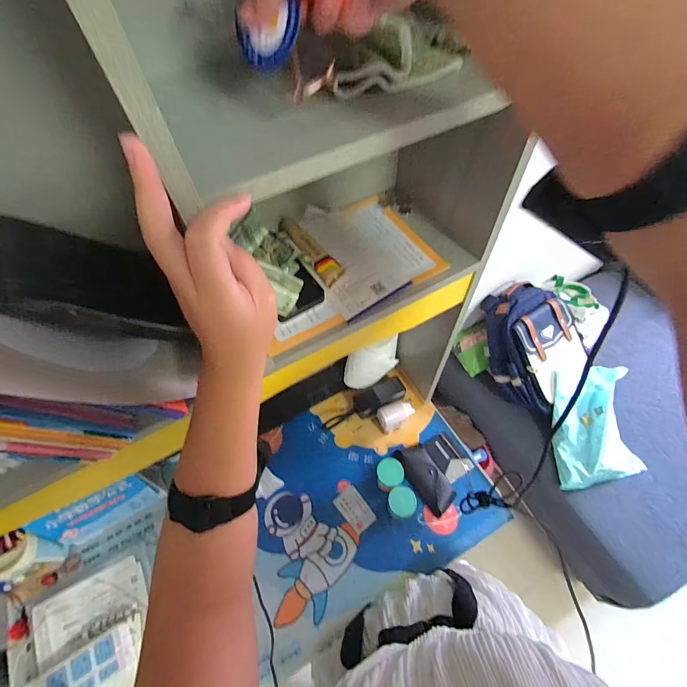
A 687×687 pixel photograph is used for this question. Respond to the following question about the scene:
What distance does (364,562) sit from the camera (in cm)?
72.1

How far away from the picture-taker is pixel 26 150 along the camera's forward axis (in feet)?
0.98

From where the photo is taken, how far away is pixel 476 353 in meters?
1.23

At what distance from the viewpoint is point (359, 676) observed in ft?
0.92

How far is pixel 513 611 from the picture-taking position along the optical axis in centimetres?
44.1

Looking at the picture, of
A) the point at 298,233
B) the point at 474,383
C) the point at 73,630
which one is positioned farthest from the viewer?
the point at 474,383

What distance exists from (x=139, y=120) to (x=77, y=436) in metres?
0.27

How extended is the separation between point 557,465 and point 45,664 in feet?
4.31

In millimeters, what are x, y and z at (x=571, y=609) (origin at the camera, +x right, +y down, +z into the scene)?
(792, 923, 1201)

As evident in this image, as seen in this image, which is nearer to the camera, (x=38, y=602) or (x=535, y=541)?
(x=38, y=602)

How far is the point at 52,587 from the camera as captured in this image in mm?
718

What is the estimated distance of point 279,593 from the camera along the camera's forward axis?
69.2 centimetres

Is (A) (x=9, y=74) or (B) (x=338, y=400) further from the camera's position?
(B) (x=338, y=400)

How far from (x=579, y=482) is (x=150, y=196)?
126.6 cm

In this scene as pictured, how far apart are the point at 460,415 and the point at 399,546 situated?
73.9 cm

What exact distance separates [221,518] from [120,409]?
0.477 ft

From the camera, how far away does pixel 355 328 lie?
0.42 metres

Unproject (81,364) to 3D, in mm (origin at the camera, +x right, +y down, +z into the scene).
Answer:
(-211, 17, 279)

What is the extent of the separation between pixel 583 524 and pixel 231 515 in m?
1.18

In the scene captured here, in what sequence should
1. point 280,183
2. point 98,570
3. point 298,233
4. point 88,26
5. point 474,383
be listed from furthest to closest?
point 474,383, point 98,570, point 298,233, point 280,183, point 88,26

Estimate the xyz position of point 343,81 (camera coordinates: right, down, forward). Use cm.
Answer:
(0.0, -20.3, 26.8)

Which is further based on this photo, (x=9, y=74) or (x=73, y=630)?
(x=73, y=630)

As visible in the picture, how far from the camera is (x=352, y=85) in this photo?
0.884 ft
